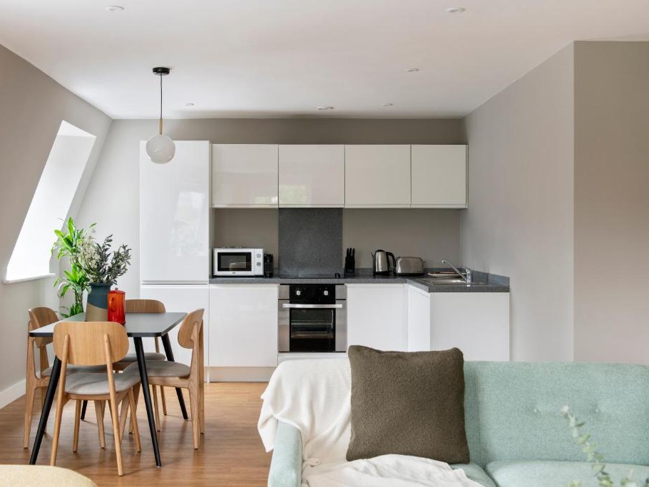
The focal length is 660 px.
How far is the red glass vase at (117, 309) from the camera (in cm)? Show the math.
Edge pixels: (116, 289), (117, 323)
Physical size ≈ 22.1 cm
Size in the image = √((117 - 116)² + (323 - 289)²) = 34 px
Distance = focal length · physical size / size in the image = 660 · 22.1 / 34 = 429.0 cm
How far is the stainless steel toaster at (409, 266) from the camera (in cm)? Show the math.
Edge pixels: (394, 265), (424, 265)
Physical size ≈ 30.6 cm
Size in the image = 424 - 394 = 30 px
Distance = focal length · physical size / size in the image = 660 · 30.6 / 30 = 673.2 cm
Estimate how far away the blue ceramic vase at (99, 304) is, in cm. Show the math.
Edge pixels: (99, 283), (95, 321)
Physical size ≈ 24.8 cm
Size in the image = √((99 - 95)² + (321 - 283)²) = 38 px
Distance = focal length · physical size / size in the image = 660 · 24.8 / 38 = 430.7 cm
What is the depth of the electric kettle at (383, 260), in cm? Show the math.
Edge pixels: (382, 249), (382, 275)
Physical size ≈ 27.0 cm
Size in the image = 275 - 249 = 26 px
Distance = focal length · physical size / size in the image = 660 · 27.0 / 26 = 685.4 cm
